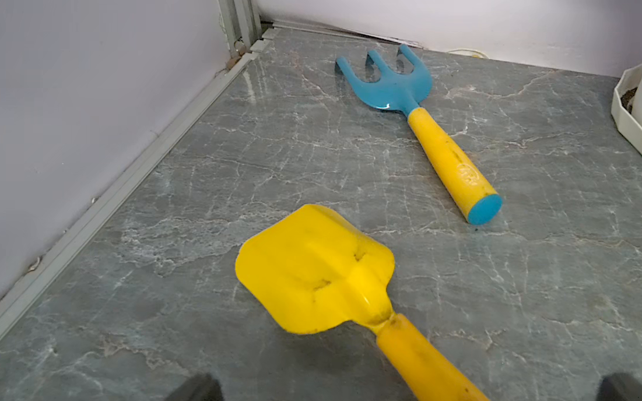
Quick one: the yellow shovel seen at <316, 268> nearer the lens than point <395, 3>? yep
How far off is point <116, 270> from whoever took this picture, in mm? 253 mm
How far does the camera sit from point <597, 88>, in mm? 329 mm
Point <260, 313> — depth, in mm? 224 mm
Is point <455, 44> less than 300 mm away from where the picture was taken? nope
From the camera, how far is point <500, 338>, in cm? 19.6 cm
